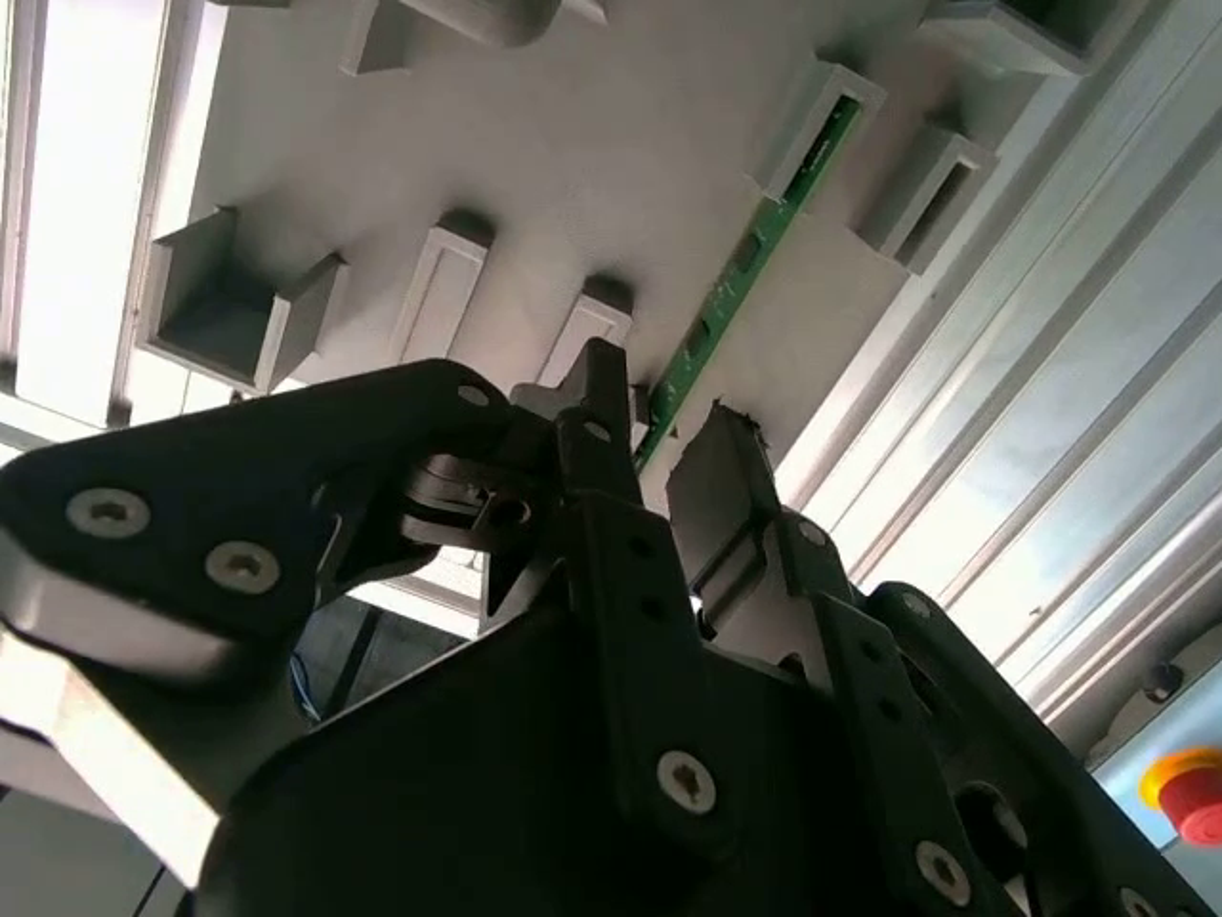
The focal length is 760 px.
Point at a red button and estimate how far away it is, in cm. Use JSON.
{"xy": [1190, 797], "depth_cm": 28.0}
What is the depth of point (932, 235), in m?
0.203
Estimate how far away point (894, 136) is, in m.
0.212
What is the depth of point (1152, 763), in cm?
29.1
